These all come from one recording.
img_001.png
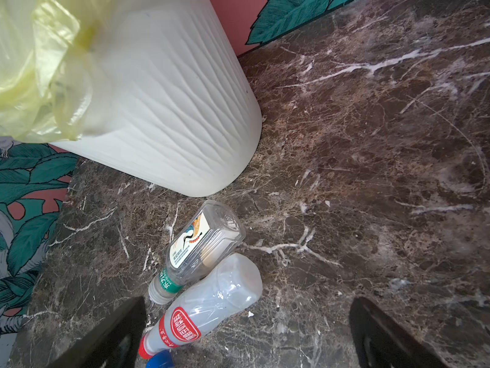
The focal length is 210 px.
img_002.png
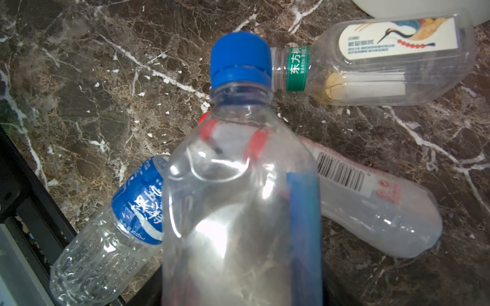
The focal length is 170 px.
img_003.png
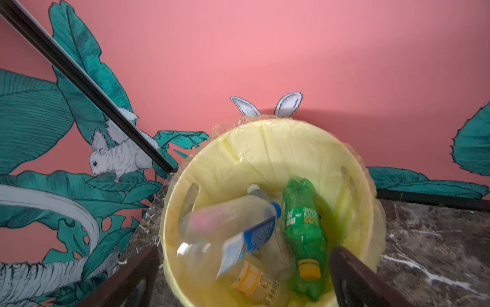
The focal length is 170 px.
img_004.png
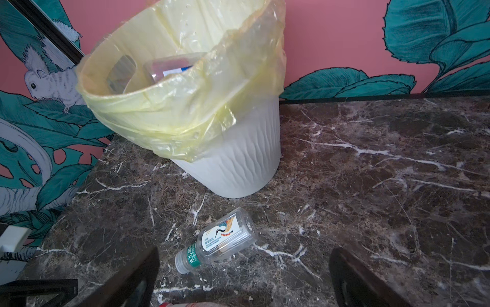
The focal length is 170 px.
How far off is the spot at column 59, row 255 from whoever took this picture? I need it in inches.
18.1 in
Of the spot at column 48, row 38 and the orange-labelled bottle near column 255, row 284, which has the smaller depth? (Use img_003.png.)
The orange-labelled bottle near column 255, row 284
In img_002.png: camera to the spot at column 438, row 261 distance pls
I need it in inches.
6.3 in
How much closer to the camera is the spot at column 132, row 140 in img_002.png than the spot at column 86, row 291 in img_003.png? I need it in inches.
13.5 in
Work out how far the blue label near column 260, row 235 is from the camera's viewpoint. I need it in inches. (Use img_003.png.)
10.3 in
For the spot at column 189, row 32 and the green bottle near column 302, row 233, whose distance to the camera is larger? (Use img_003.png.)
The spot at column 189, row 32
